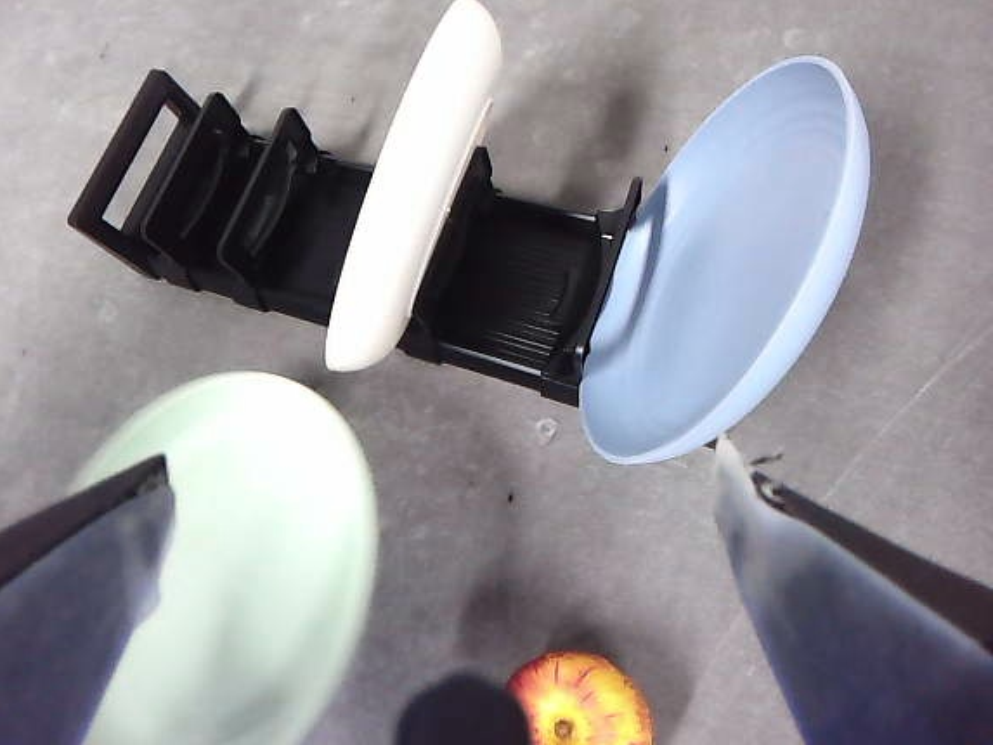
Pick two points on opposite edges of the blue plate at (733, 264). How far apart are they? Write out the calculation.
True span ≈ 17.9 cm
Opposite edges: (633, 461), (832, 63)
Apparent span = √((832 - 633)² + (461 - 63)²) = 445 px
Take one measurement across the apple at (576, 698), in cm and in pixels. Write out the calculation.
True span ≈ 5.6 cm
Opposite edges: (515, 698), (643, 698)
Apparent span = 643 - 515 = 128 px
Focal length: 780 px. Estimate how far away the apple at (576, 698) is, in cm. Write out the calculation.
Distance from the camera = focal length · true span / apparent span = 780 · 5.6 / 128 = 34.1 cm
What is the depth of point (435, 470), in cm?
45.4
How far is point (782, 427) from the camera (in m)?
0.418
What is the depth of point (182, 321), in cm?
52.8
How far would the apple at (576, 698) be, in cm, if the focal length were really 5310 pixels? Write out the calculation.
Distance from the camera = focal length · true span / apparent span = 5310 · 5.6 / 128 = 232.3 cm
